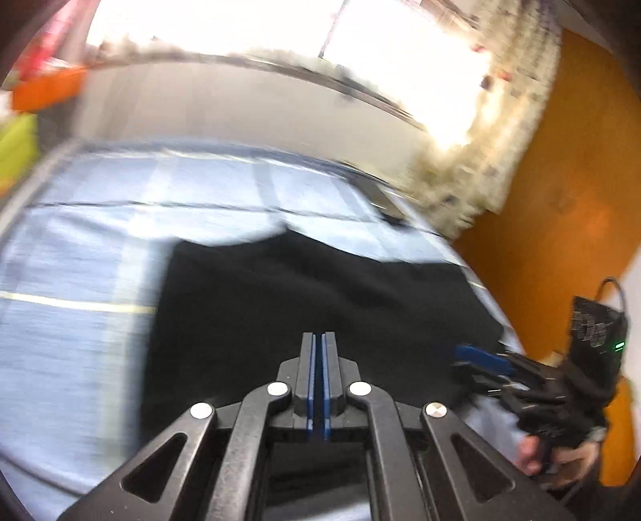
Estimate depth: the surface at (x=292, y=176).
It's 41.5 cm away.
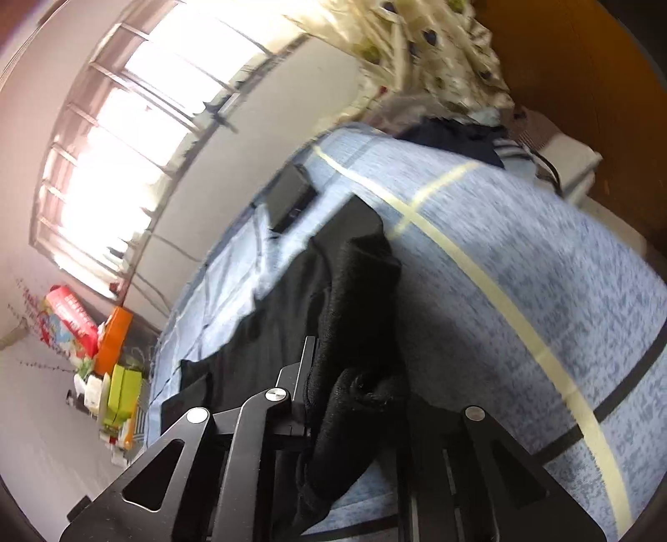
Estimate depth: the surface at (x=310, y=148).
It's 42.2 cm away.
